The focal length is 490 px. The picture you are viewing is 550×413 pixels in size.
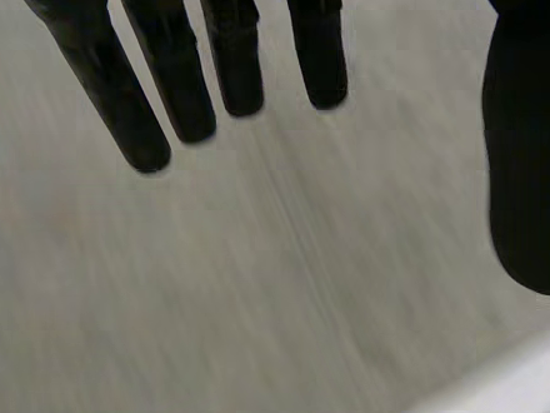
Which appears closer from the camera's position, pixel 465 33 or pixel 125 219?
pixel 125 219

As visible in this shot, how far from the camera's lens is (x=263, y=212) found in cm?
62.3

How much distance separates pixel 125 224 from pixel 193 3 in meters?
0.29

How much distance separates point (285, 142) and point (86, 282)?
11.47 inches

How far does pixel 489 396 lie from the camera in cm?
58.0

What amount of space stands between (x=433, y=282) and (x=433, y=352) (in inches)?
3.76

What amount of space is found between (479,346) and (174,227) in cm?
44.5

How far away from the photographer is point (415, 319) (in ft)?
2.11

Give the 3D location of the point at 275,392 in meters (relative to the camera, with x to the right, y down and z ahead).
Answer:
(0.001, 0.229, 0.594)

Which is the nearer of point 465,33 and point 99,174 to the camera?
point 99,174

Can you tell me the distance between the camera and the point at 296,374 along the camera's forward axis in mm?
603

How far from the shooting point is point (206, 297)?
1.950 feet

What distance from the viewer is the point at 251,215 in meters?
0.62

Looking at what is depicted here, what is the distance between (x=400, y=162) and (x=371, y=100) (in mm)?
93

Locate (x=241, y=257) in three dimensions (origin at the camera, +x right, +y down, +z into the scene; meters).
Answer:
(-0.040, 0.063, 0.609)

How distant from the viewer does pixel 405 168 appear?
2.200 ft

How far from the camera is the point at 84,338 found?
1.842 feet

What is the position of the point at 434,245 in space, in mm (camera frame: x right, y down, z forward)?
(221, 55, 664)

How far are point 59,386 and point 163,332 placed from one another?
12.2cm

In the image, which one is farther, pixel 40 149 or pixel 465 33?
pixel 465 33

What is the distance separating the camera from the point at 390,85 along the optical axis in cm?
68.3
